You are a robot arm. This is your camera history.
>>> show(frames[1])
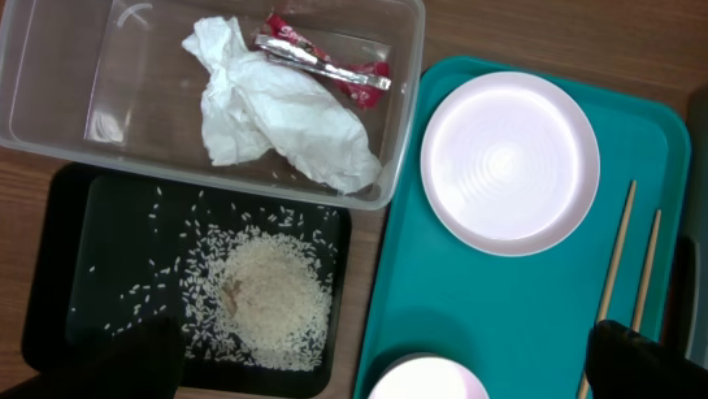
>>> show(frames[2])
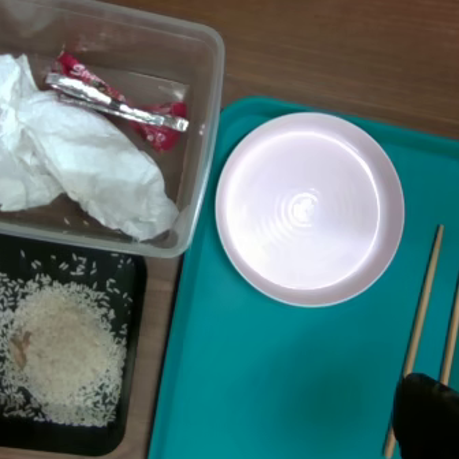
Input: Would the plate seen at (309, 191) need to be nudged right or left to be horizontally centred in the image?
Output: Left
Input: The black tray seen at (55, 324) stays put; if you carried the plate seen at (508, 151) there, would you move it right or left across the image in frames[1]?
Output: Left
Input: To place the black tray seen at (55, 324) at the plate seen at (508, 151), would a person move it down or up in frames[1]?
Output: Up
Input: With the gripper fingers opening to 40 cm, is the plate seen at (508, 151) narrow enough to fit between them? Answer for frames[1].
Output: Yep
